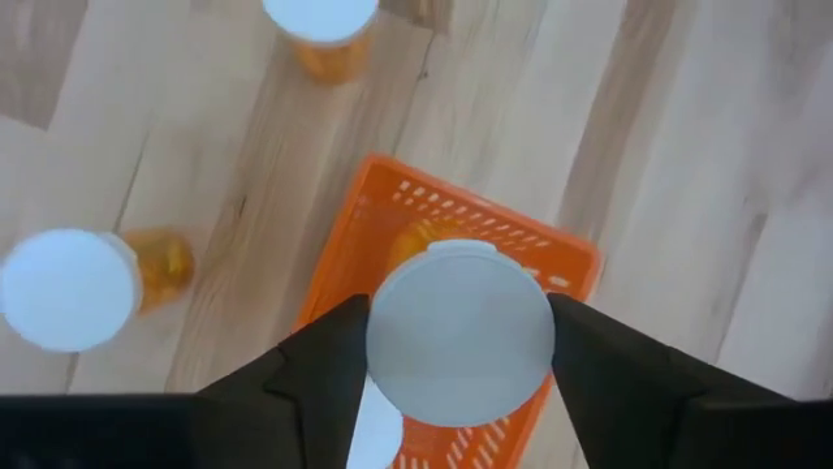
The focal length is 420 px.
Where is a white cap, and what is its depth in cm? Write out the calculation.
Pixel: (70, 280)
Edge pixels: (70, 229), (70, 351)
Apparent size = 351 − 229 = 122 px
Actual size ≈ 4.4 cm
Depth = focal length × actual size ÷ apparent size = 420 × 4.4 ÷ 122 = 15.1 cm
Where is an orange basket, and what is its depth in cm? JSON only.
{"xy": [397, 197], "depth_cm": 20.6}
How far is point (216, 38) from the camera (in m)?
0.213
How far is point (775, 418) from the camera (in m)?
0.044
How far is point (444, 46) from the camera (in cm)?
22.8
